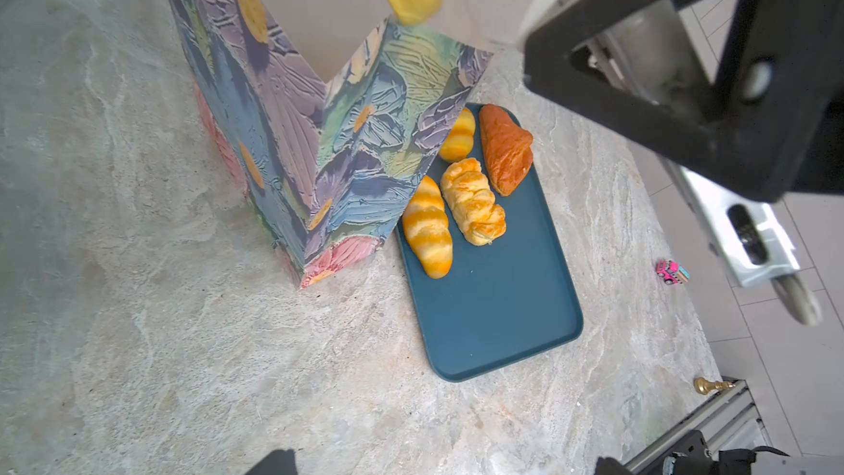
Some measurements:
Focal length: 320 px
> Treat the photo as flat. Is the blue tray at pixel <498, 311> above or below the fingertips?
Above.
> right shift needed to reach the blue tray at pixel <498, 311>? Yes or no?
Yes.
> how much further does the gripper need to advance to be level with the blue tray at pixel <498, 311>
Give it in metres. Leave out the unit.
0.324
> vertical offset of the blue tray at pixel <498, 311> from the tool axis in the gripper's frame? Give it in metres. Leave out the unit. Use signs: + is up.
-0.153
